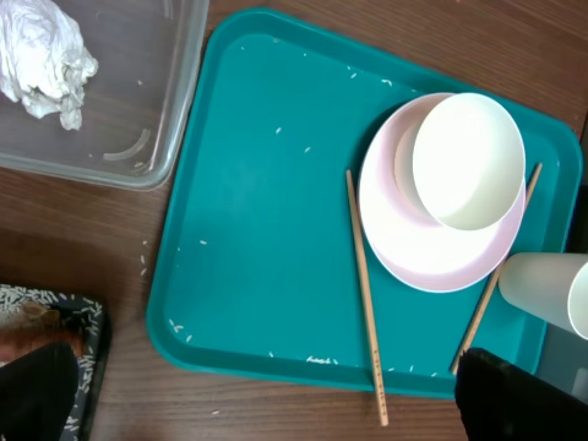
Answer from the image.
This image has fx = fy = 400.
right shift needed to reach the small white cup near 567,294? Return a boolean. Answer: True
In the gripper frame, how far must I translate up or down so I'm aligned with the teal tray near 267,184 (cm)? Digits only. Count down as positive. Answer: 5.1
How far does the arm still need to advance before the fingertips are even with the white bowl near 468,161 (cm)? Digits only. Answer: 30.2
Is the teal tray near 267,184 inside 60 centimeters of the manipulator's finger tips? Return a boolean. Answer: True
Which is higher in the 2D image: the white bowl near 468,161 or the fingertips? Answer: The white bowl near 468,161
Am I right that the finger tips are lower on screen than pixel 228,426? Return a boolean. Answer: False
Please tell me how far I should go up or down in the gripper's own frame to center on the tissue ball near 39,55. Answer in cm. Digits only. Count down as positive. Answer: -5.7
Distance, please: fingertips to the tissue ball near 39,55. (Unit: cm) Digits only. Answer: 25.7
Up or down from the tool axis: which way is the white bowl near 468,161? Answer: down
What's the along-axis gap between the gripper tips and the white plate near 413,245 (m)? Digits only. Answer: 0.264
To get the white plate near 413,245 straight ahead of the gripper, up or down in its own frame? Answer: down
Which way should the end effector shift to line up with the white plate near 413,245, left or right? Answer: right
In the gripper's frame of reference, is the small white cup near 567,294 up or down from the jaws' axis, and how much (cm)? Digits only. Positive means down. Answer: 13.2
